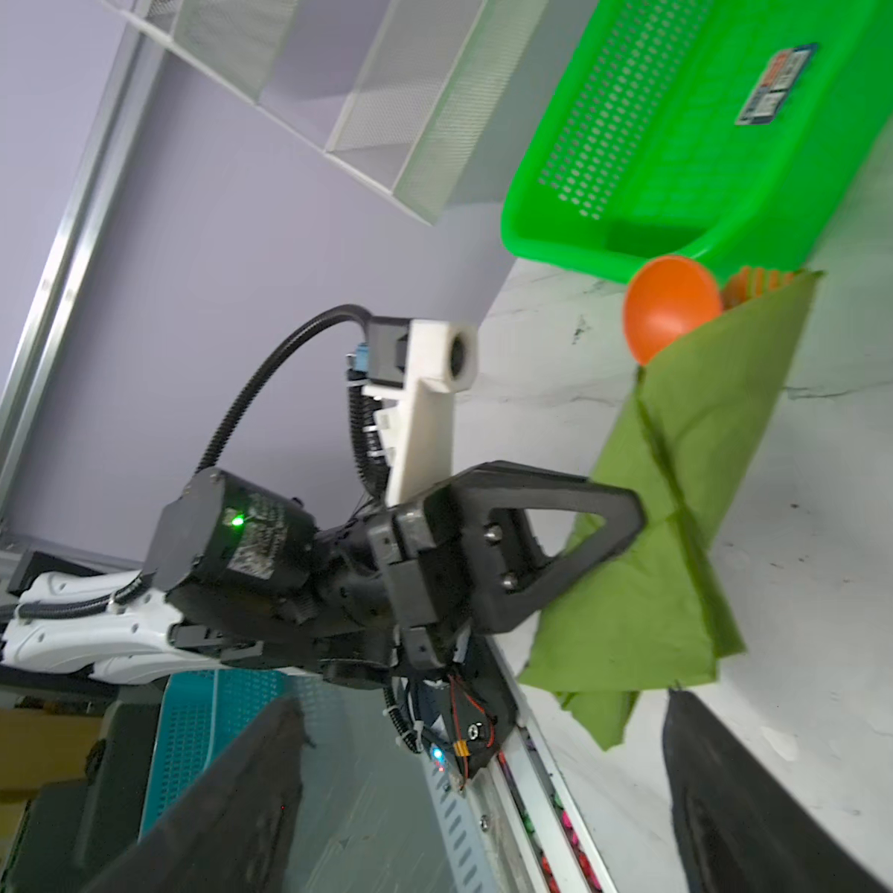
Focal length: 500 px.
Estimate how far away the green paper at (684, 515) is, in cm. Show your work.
Physical size ≈ 18.2 cm
Opposite edges: (601, 745), (764, 295)
Size in the image = √((764 − 601)² + (745 − 295)²) = 479 px
Distance = focal length × physical size ÷ size in the image = 500 × 18.2 ÷ 479 = 19.0 cm
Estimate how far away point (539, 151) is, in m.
0.438
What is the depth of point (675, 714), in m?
0.087
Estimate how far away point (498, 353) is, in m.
0.566
